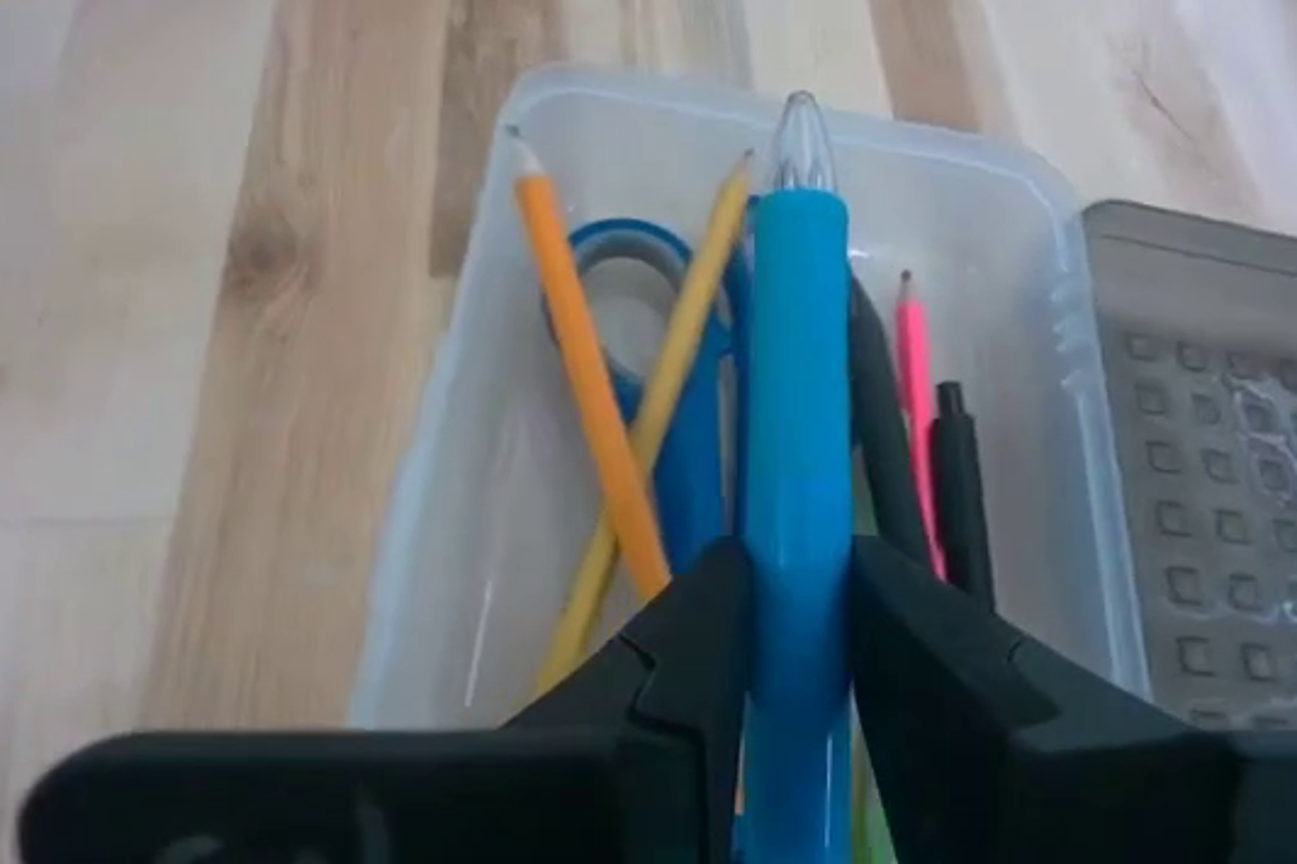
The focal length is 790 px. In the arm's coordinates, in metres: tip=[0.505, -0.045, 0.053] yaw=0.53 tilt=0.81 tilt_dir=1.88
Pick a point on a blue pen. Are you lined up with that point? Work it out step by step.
Blue pen: pixel (794, 453)
Going straight down, the gripper lands at: (797, 569)
Error right in the image ~ -0.005 m
Error up in the image ~ 0.011 m
Image right, in the arm's axes = (cos(yaw), sin(yaw)) = (cos(0.53), sin(0.53)) = (0.863, 0.506)
Image up, in the arm's axes = (-sin(yaw), cos(yaw)) = (-0.506, 0.863)
Move = error right * image right + error up * image up = -0.005 * (0.863, 0.506) + 0.011 * (-0.506, 0.863) = (-0.010, 0.007) m
Target = tip + move = (0.505, -0.045) + (-0.010, 0.007) = (0.495, -0.038) m
Distance to move = sqrt((-0.010)**2 + 0.007**2) = 0.012 m
Lined up (within 0.02 m)? 0.012 < 0.02, so yes
